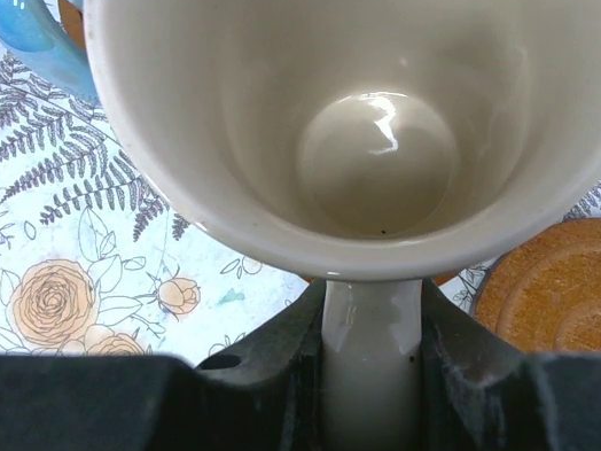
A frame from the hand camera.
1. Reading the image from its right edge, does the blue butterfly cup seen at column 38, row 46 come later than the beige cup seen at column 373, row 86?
Yes.
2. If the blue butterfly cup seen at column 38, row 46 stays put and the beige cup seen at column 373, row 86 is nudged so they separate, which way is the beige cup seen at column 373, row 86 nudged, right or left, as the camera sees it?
Right.
